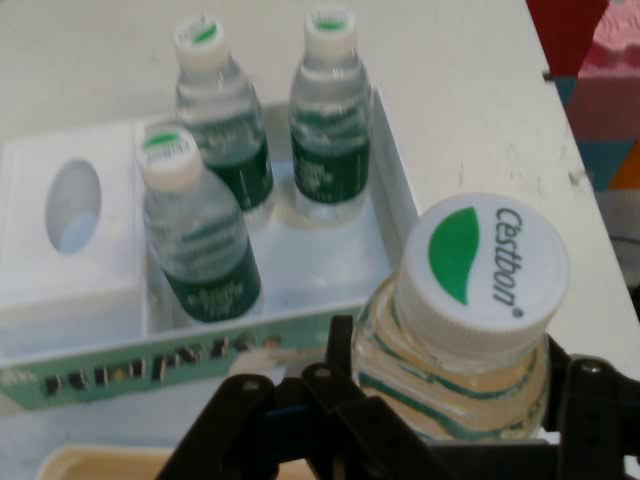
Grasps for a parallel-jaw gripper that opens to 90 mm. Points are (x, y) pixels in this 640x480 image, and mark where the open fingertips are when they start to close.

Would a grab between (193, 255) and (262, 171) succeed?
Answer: No

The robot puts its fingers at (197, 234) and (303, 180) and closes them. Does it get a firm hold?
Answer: No

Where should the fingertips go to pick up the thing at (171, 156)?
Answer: [[129, 204], [226, 173]]

